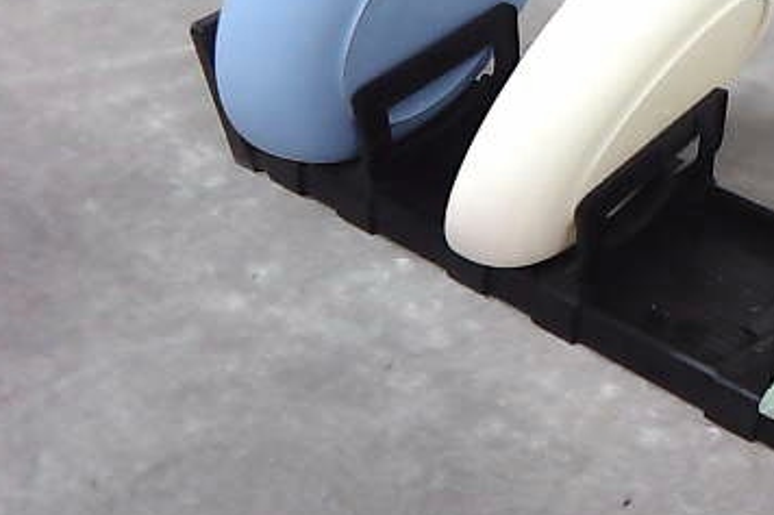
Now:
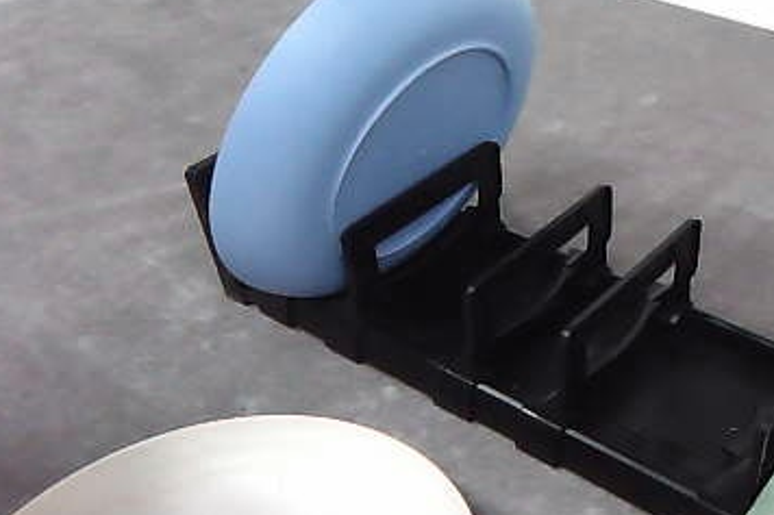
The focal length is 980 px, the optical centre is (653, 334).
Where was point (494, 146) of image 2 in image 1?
[511, 9]
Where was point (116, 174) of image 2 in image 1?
[119, 36]
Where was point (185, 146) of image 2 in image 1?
[191, 8]
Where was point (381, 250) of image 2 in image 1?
[394, 116]
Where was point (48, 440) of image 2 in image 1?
[57, 302]
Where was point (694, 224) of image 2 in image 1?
[720, 96]
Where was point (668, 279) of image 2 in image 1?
[690, 154]
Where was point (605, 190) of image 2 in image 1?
hidden
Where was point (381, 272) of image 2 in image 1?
[395, 140]
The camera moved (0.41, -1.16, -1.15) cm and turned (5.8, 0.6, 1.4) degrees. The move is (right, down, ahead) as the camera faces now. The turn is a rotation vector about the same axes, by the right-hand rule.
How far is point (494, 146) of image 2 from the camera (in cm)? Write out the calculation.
Same point in image 1: (511, 9)
Lens distortion: small
Corrected for the turn = (511, 9) rotated by (-5.8, -0.6, -1.4) degrees = (498, 119)
Disparity in y = 119 - 146 = -27 px
Pixels from centre = 119 - 334 = -215 px
Depth = (focal length * move down - pixels from centre * move ahead) / disparity = (980 * (-1.16) - (-215) * (-1.15)) / (-27) = (-1136.8 - 247.25) / (-27) = -1384.05 / (-27) = 51.3 cm
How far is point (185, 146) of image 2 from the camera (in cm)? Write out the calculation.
Same point in image 1: (191, 8)
Lens distortion: small
Corrected for the turn = (191, 8) rotated by (-5.8, -0.6, -1.4) degrees = (185, 125)
Disparity in y = 125 - 146 = -21 px
Pixels from centre = 125 - 334 = -209 px
Depth = (focal length * move down - pixels from centre * move ahead) / disparity = (980 * (-1.16) - (-209) * (-1.15)) / (-21) = (-1136.8 - 240.35) / (-21) = -1377.15 / (-21) = 65.6 cm
